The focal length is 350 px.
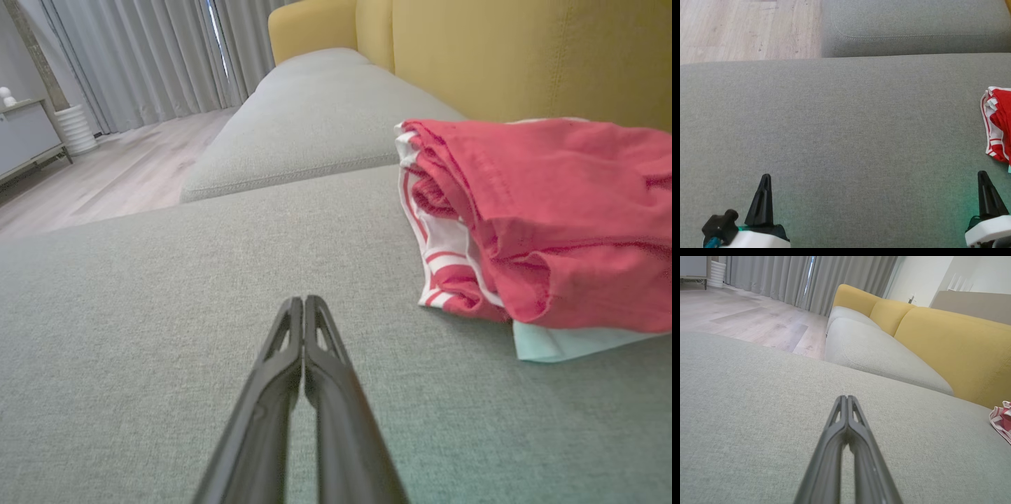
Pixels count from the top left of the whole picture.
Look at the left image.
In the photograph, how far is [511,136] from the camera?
0.21 meters

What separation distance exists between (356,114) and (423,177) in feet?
1.64

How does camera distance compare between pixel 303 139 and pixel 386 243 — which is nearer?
pixel 386 243

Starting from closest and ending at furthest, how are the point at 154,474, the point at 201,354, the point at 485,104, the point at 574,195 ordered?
the point at 154,474, the point at 574,195, the point at 201,354, the point at 485,104

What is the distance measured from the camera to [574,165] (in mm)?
180

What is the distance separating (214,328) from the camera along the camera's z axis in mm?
201

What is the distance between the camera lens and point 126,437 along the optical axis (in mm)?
150

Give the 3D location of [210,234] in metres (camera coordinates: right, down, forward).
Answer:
(-0.113, -0.016, 0.303)

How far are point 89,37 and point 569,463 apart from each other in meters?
4.30

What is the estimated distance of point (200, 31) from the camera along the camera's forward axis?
10.283ft

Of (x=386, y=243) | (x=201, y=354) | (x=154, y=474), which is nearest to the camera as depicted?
(x=154, y=474)

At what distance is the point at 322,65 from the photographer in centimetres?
159.0

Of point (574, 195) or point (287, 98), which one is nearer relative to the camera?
point (574, 195)

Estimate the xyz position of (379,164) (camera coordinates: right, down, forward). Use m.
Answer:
(0.067, -0.138, 0.573)

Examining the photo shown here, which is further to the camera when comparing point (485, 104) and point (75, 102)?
point (75, 102)

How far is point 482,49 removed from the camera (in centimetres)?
65.3

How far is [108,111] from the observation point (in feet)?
11.08

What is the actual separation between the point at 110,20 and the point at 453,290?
4.12 meters

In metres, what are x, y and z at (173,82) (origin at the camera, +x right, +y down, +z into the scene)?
(-1.582, -1.654, 3.327)

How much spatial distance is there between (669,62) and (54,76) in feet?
12.25

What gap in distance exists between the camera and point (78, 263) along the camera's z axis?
29.8cm

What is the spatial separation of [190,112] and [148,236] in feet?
12.06

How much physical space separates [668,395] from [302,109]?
2.527ft
